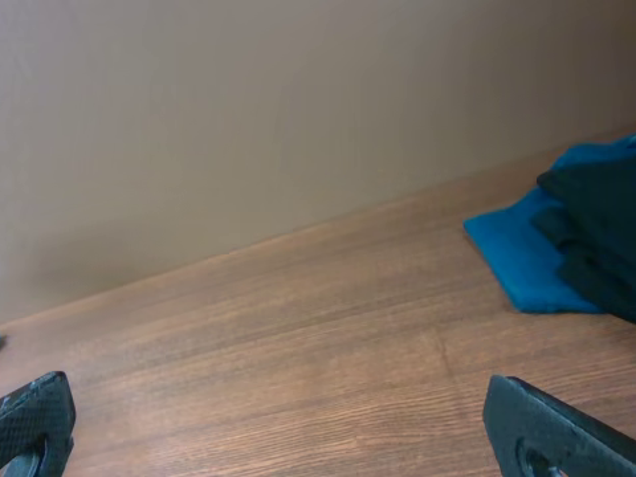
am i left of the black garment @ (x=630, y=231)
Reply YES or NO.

YES

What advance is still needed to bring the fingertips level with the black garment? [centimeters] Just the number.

21.3

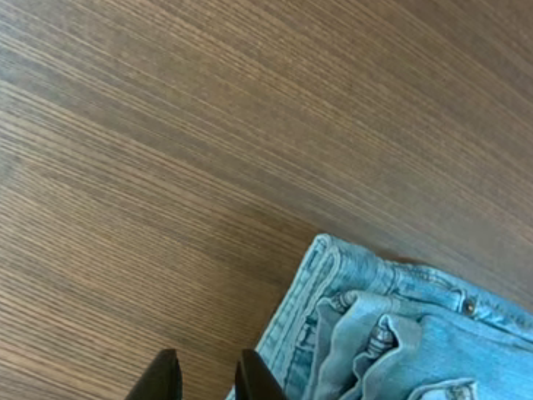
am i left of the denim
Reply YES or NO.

YES

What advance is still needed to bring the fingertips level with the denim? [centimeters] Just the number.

12.3

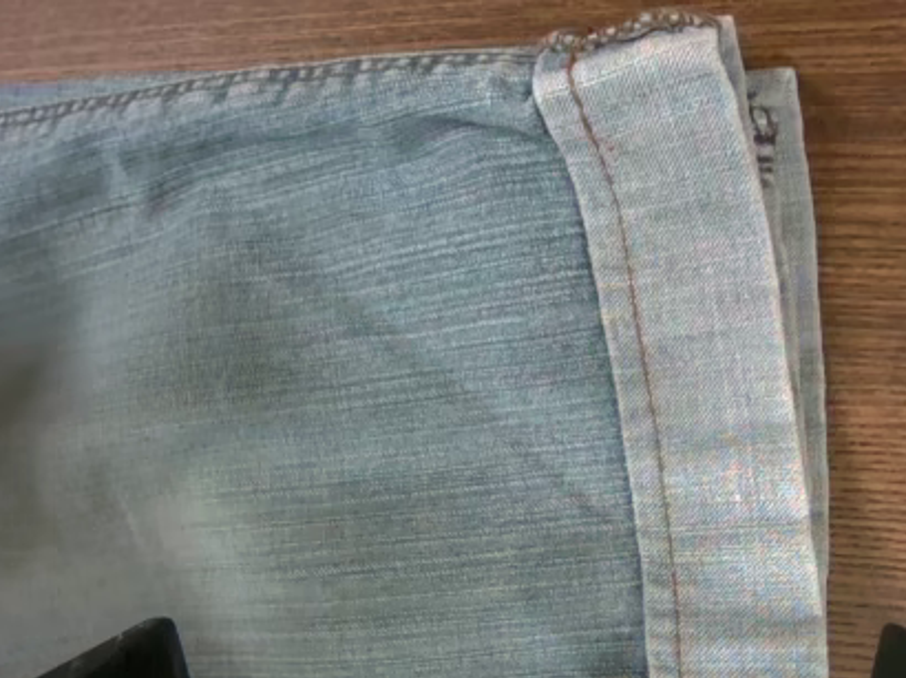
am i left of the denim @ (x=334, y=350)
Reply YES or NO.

NO

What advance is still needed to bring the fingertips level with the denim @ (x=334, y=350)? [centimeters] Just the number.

8.7

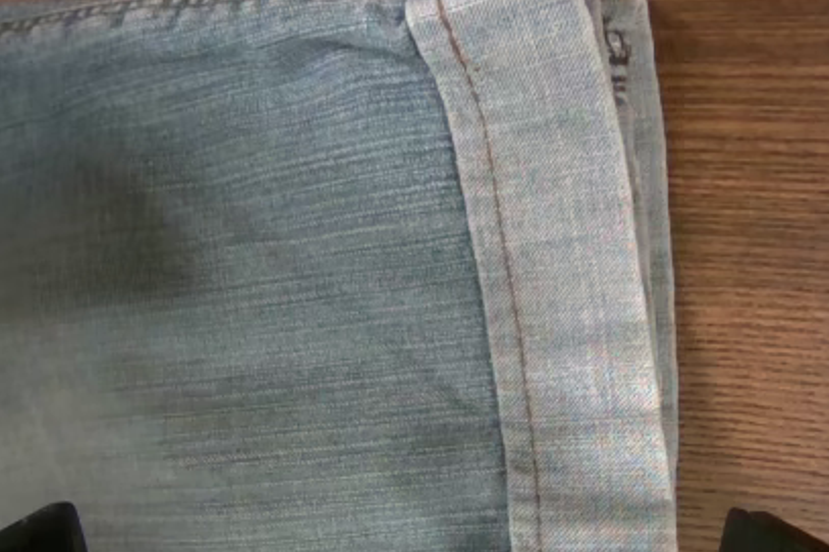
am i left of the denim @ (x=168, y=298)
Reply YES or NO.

NO

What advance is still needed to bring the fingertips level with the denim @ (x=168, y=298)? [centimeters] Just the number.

8.5

